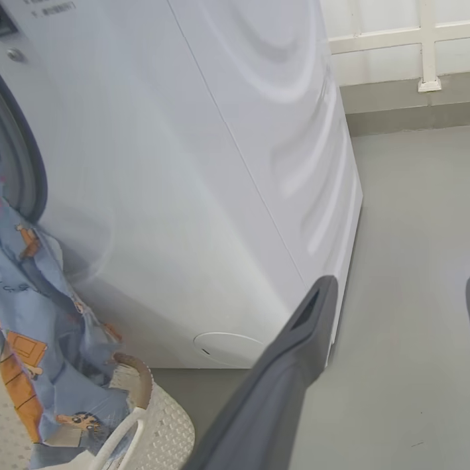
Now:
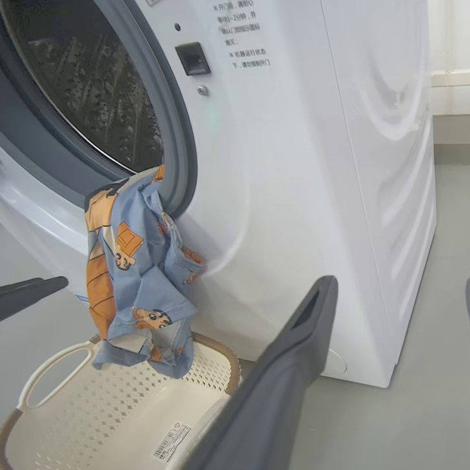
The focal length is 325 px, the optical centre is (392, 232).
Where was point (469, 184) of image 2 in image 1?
[394, 152]
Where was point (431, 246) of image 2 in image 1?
[361, 219]
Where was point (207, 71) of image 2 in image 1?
[12, 30]
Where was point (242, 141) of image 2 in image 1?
[72, 111]
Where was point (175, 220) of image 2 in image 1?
[37, 227]
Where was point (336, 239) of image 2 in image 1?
[218, 216]
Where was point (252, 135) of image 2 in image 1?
[81, 102]
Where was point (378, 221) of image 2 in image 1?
[278, 193]
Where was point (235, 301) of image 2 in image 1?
[132, 307]
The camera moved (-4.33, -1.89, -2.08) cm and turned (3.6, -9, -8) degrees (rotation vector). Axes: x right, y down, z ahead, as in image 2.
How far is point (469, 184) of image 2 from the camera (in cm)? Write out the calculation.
Match in image 1: (394, 152)
Lens distortion: small
With the camera's turn undone = (394, 152) rotated by (-3.6, 9, 8) degrees = (455, 177)
Disparity in x = 455 - 469 = -14 px
Pixels from centre = 455 - 392 = 63 px
Depth = (focal length * move right - pixels from centre * move ahead) / disparity = (325 * (-4.33) - 63 * (-2.08)) / (-14) = (-1407.25 - (-131.04)) / (-14) = -1276.21 / (-14) = 91.2 cm
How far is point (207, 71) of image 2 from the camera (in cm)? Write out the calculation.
Match in image 1: (12, 30)
Lens distortion: too large to triangulate
Estimated depth ≈ 24.2 cm
